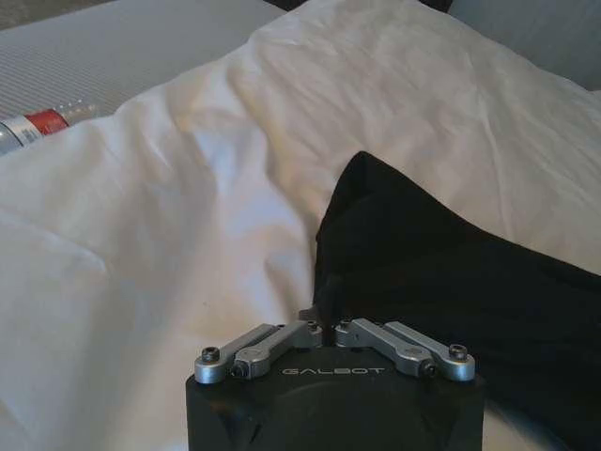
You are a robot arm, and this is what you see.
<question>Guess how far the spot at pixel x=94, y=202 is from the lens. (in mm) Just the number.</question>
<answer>213</answer>
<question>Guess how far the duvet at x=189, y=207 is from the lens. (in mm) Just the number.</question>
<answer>266</answer>
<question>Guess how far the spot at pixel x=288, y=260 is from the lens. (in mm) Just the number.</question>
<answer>261</answer>
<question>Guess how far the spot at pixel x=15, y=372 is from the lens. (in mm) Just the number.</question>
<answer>148</answer>
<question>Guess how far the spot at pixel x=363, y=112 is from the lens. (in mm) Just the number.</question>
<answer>462</answer>
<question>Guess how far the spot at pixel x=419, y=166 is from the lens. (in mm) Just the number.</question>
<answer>420</answer>
